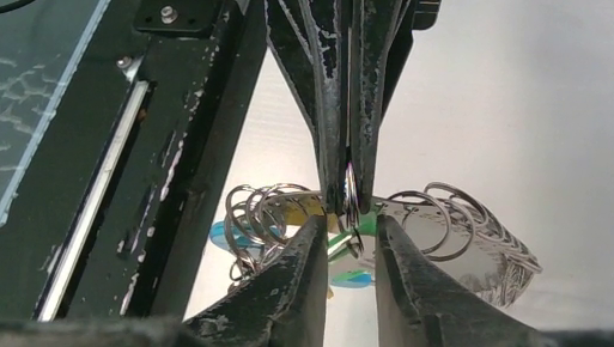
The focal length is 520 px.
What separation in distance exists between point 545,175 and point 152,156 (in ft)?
0.904

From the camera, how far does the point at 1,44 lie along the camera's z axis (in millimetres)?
474

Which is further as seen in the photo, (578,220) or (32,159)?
(32,159)

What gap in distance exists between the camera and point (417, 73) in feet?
1.216

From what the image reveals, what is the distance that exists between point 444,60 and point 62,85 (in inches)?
12.07

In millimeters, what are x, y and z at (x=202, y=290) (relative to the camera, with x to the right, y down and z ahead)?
(-66, 75, 338)

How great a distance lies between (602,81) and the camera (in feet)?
1.095

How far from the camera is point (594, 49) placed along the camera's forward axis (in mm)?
346

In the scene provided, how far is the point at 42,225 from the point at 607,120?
395 mm

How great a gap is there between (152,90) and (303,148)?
0.138m

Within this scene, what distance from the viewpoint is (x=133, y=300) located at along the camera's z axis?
1.141 feet

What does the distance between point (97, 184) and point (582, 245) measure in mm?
332

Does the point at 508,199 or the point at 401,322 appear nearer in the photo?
the point at 401,322

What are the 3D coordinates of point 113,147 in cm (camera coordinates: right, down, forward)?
(-14.4, -1.9, 40.0)

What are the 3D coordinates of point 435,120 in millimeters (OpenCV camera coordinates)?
(89, -37, 351)

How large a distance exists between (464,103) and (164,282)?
23.9 cm

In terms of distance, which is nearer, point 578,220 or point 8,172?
point 578,220

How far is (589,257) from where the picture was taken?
290 millimetres

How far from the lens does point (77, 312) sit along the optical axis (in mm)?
350

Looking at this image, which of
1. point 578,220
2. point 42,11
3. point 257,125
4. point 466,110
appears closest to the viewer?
point 578,220

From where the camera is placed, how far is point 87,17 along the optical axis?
0.466 metres

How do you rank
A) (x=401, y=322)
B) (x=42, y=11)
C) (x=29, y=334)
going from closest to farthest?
1. (x=29, y=334)
2. (x=401, y=322)
3. (x=42, y=11)

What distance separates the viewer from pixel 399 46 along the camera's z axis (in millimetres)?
176
